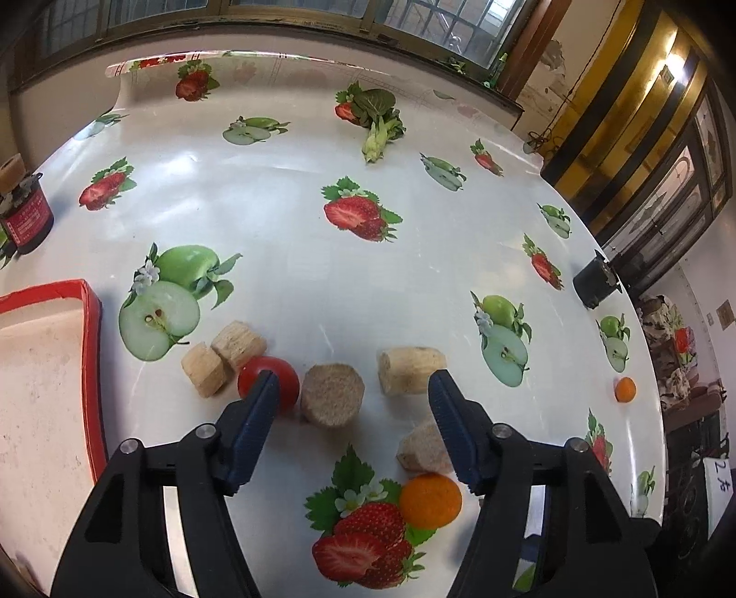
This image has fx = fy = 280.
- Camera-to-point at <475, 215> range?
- Around 32.5 cm.
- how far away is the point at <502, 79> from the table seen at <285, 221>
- Close to 130.8 cm.
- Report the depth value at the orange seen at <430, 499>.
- About 11.5 cm from the camera.
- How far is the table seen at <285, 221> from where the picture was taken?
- Maybe 22.4 cm.
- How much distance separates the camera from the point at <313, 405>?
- Its depth is about 12.7 cm.
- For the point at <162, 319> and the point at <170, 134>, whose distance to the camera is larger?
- The point at <170, 134> is the farther one.
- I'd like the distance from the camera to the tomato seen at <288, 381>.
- 13.8 cm.
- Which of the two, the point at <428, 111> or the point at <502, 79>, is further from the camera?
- The point at <502, 79>, by depth.
